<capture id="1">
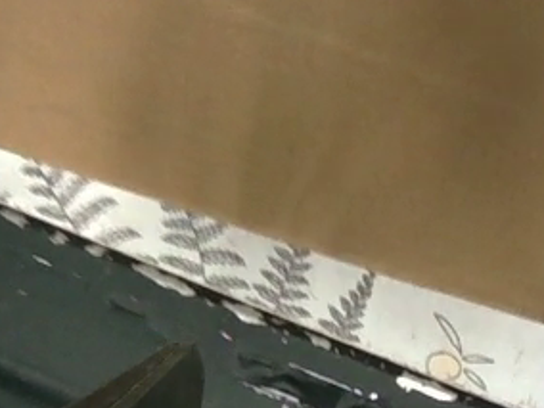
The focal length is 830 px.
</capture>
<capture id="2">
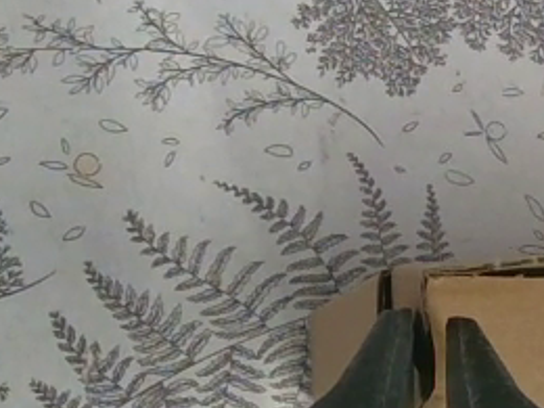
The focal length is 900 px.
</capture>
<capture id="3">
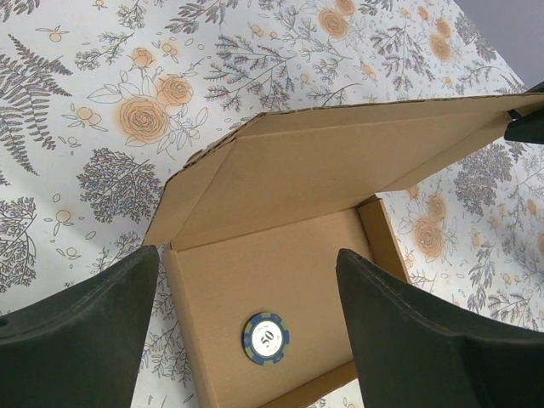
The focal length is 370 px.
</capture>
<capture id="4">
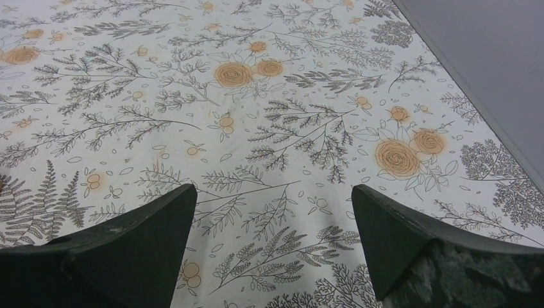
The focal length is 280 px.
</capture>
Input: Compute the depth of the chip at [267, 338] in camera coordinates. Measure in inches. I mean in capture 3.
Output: 11.3 in
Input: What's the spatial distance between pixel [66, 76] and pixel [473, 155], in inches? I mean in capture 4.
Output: 15.8 in
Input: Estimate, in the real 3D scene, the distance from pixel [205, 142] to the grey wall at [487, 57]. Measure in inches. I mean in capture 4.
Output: 13.2 in
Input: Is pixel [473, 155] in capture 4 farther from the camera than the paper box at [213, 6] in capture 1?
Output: Yes
